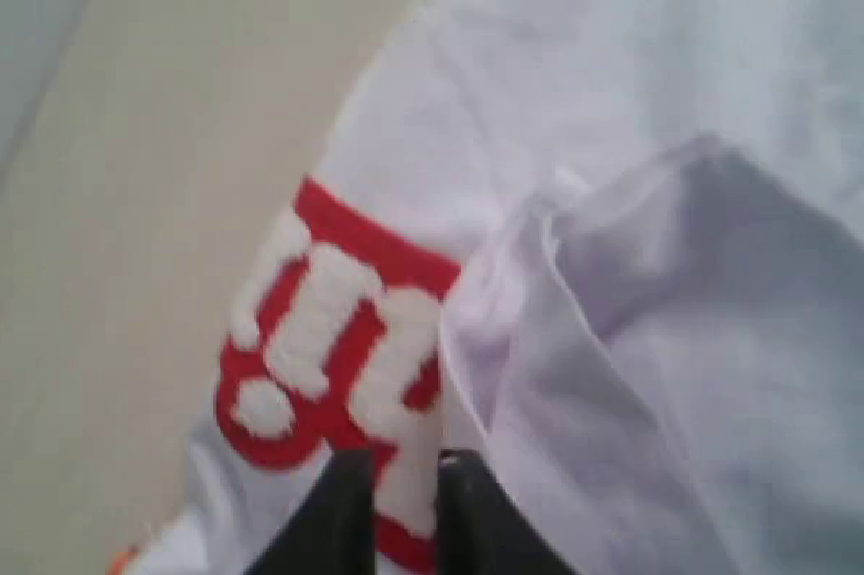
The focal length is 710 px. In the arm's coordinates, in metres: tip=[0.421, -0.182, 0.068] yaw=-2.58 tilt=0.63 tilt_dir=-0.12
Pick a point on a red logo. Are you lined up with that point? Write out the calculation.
Red logo: at (325, 347)
Spot straight below the gripper: (564, 435)
Offset right in the picture ≈ -0.059 m
Offset up in the picture ≈ 0.024 m
Picture right, in the arm's axes = (cos(yaw), sin(yaw)) = (cos(-2.58), sin(-2.58)) = (-0.846, -0.533)
Picture up, in the arm's axes = (-sin(yaw), cos(yaw)) = (0.533, -0.846)
Move = offset right × picture right + offset up × picture up = -0.059 × (-0.846, -0.533) + 0.024 × (0.533, -0.846) = (0.063, 0.011) m
Goal = tip + move = (0.421, -0.182) + (0.063, 0.011) = (0.484, -0.171) m
Length of the move = √(0.063² + 0.011²) = 0.064 m
Lined up (within 0.02 m)? 0.064 ≥ 0.02, so no
